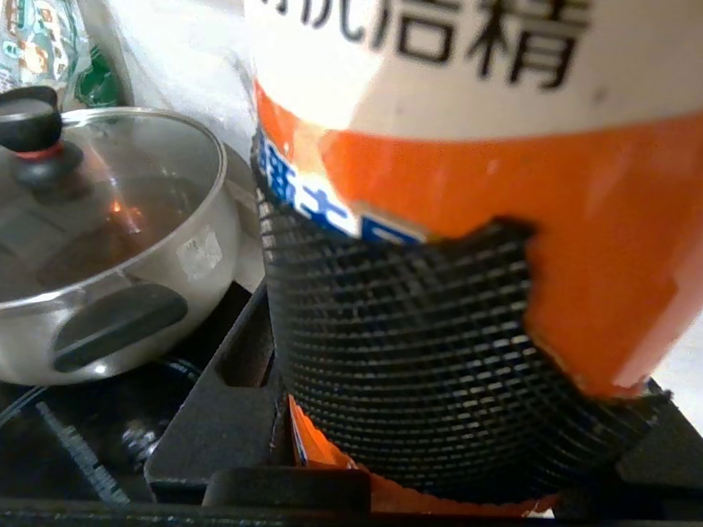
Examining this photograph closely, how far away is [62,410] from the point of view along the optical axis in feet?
1.24

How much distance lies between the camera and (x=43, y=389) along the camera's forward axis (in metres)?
0.39

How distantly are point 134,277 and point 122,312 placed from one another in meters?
0.02

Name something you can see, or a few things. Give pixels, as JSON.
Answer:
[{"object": "lidded steel pot", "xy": [60, 241]}]

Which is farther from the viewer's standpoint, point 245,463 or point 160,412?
point 160,412

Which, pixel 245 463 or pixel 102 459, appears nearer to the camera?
pixel 245 463

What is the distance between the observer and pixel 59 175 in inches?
14.01

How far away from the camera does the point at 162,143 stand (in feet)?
1.36

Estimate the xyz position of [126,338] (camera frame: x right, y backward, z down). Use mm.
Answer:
(-149, -319, 50)

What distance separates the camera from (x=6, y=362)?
1.075 feet

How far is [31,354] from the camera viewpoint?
32.3cm

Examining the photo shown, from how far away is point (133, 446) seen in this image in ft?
1.16

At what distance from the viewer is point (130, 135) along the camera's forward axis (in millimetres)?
419

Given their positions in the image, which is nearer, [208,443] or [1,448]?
[208,443]

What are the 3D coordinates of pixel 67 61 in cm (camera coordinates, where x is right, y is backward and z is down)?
(-28.4, -48.7, -20.3)

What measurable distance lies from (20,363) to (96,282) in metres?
0.09

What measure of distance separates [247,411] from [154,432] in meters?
0.32

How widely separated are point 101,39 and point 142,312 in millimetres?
333
